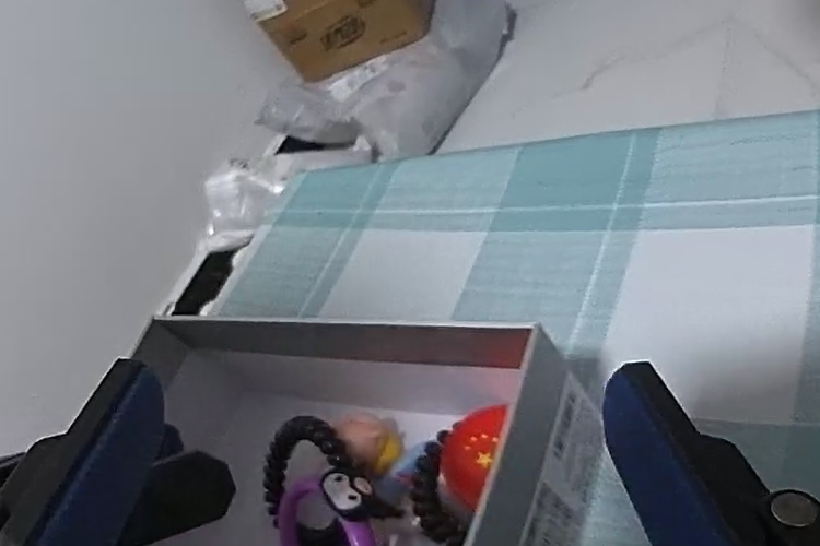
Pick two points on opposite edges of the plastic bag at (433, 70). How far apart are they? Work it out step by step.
True span: about 40.3 cm
Endpoints: (315, 142), (507, 26)
Apparent span = sqrt((507 - 315)^2 + (142 - 26)^2) = 224 px
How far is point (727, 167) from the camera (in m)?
0.241
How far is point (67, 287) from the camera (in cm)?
97.6
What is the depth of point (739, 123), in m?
0.251
